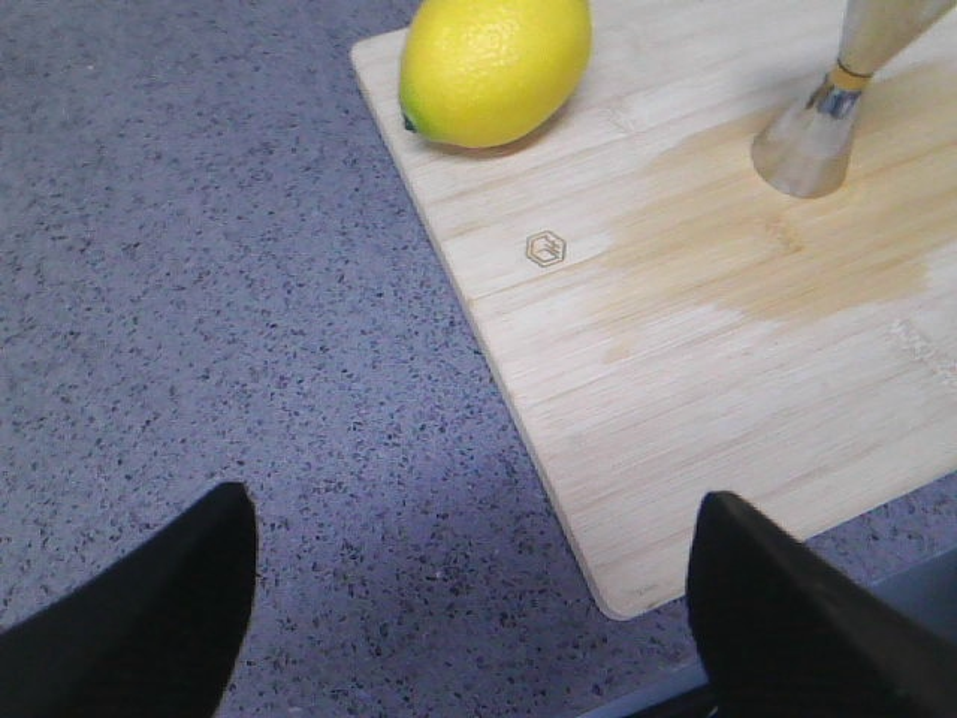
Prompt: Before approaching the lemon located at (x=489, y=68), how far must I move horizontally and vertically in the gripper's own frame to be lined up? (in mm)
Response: It's 7 mm right and 66 mm up in the gripper's frame.

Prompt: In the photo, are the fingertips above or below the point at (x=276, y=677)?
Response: The fingertips appear above the point at (x=276, y=677) in the photo.

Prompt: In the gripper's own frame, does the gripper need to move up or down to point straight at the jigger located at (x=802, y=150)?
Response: Shift up.

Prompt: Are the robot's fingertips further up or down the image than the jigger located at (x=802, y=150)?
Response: The robot's fingertips are further down in the image.

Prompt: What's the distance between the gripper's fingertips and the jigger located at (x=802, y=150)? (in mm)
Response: About 254 mm from the jigger located at (x=802, y=150).

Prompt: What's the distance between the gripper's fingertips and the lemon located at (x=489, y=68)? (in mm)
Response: About 207 mm from the lemon located at (x=489, y=68).

